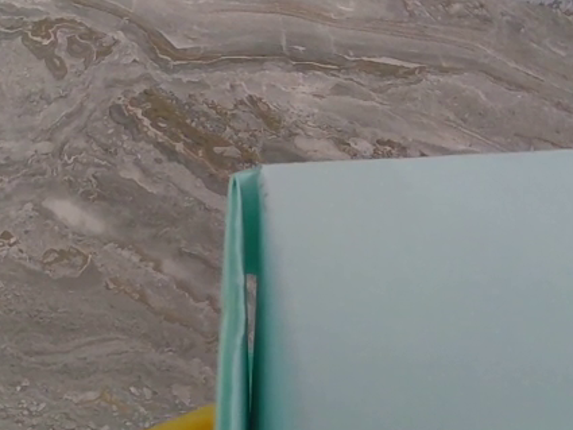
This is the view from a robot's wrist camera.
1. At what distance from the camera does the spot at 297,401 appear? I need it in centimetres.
6.6 cm.
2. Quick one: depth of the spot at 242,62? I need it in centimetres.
35.7 cm.
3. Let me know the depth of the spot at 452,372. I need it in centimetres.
7.0 cm.
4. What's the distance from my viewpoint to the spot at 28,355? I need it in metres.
0.222 m.
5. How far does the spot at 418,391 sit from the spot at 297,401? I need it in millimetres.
15 mm.
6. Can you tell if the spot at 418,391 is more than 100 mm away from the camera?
No.
